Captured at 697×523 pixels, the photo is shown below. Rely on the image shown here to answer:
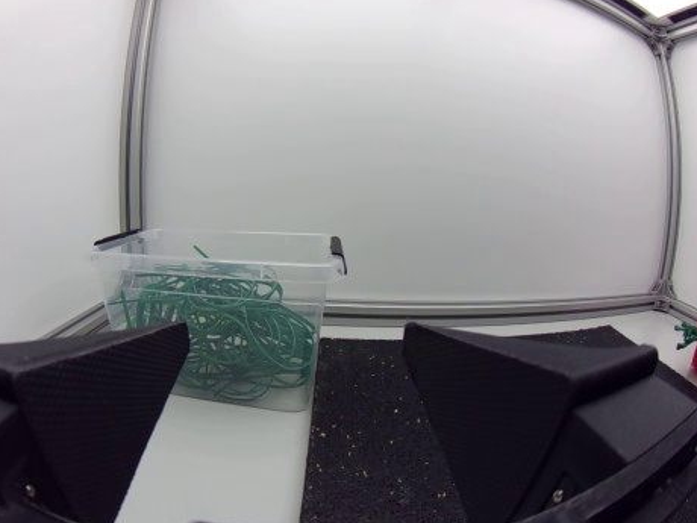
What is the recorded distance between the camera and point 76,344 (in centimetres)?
5.4

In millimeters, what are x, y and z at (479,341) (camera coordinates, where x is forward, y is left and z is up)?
(78, -32, -19)

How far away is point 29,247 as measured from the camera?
309 millimetres

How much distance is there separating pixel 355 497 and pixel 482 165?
23.18 inches

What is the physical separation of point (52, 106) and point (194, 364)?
16.33 inches

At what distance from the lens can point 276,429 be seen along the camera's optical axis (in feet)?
1.054

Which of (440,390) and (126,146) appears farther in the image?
(126,146)

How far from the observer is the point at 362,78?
56.5cm

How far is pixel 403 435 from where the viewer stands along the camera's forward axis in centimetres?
31.1

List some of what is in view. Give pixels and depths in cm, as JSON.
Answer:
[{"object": "counter", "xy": [221, 463], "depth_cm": 25.9}]

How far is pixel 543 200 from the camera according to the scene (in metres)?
0.637

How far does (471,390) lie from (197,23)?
0.740 meters

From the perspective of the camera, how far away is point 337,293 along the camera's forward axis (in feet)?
2.132

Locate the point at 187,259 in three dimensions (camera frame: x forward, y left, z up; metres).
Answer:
(0.291, 0.147, 0.000)

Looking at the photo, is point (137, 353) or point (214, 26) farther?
point (214, 26)

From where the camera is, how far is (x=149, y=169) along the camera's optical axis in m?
0.574

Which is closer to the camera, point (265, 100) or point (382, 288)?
point (265, 100)

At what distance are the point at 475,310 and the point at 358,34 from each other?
0.564m
